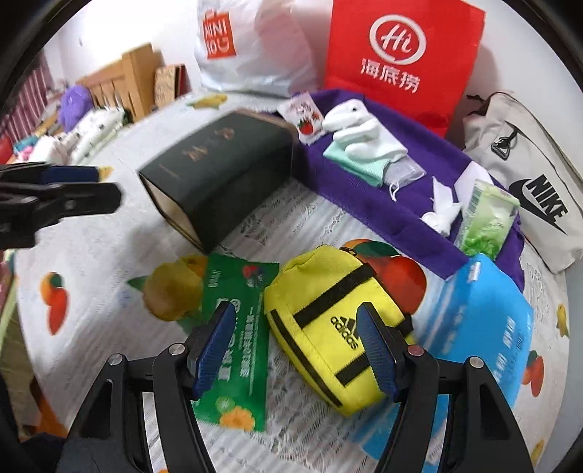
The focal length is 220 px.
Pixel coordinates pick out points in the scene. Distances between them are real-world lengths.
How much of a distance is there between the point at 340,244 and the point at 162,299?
0.15 meters

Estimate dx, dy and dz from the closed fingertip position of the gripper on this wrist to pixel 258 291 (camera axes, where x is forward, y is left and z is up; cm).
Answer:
(2.7, 2.8, 0.5)

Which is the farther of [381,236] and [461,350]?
[381,236]

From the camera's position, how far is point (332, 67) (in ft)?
0.93

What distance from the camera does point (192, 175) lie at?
132 millimetres

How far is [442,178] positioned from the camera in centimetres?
24.9

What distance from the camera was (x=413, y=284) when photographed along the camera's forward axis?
0.17m

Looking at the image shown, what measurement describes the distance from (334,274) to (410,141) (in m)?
0.27

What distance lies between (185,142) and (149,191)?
0.05m

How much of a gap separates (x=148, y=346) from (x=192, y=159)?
0.14m

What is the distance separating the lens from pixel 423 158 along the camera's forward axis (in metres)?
0.27

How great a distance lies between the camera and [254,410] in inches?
4.40

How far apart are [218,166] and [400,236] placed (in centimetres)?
15.4

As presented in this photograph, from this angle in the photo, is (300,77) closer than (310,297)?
No

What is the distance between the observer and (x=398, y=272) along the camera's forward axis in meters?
0.17

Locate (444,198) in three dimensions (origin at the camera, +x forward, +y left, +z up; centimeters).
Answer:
(20.5, -16.4, 5.4)

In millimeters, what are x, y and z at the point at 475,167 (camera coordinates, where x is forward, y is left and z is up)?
(198, -221, 100)

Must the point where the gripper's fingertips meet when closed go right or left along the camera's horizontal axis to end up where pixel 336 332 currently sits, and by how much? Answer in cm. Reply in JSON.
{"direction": "right", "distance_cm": 2.3}

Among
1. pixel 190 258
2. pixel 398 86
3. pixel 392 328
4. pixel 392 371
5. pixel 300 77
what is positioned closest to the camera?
pixel 392 371

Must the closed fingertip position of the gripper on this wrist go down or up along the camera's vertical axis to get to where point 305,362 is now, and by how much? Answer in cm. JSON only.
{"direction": "down", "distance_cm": 3.2}

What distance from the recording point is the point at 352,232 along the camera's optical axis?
0.19 metres

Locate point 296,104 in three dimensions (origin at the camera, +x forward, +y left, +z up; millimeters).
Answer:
(234, 0, 176)

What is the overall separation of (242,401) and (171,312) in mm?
83

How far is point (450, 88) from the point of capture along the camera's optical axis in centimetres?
19.7

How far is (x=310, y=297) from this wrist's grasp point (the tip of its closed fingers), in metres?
0.01

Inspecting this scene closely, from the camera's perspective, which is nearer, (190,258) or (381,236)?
(190,258)

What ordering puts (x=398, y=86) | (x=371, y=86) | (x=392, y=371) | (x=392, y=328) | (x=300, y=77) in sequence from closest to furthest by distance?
(x=392, y=371) < (x=392, y=328) < (x=398, y=86) < (x=371, y=86) < (x=300, y=77)
